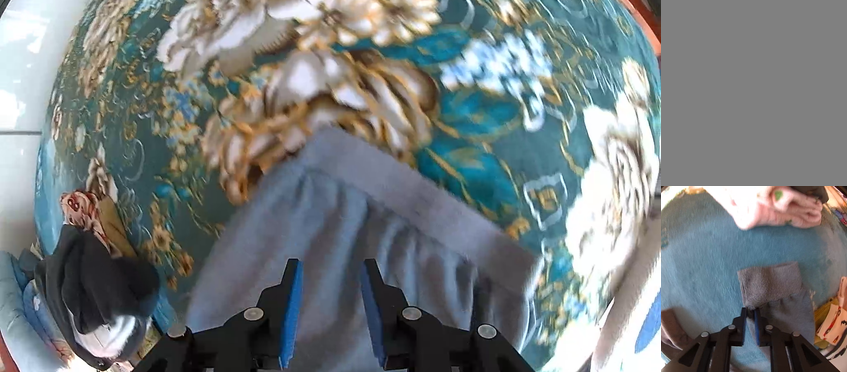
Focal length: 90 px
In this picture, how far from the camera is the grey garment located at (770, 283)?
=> about 5.0 in
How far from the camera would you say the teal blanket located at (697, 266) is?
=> about 4.9 in
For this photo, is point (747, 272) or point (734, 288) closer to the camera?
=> point (747, 272)
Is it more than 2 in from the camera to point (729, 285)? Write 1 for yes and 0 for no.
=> 1
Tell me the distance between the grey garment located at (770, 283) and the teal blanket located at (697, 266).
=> about 4.8 in
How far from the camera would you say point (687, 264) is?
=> about 4.7 in
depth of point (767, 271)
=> about 5.1 in
